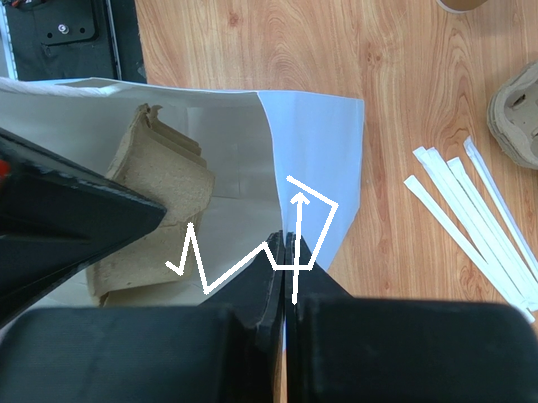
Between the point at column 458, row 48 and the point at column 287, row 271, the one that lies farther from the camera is the point at column 458, row 48.
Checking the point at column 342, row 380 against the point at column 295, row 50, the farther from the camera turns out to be the point at column 295, row 50.
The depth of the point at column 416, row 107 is 42.4cm.
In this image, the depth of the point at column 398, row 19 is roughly 41.6cm.
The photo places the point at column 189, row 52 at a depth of 43.9cm.
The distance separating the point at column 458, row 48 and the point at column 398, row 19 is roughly 7.9cm.
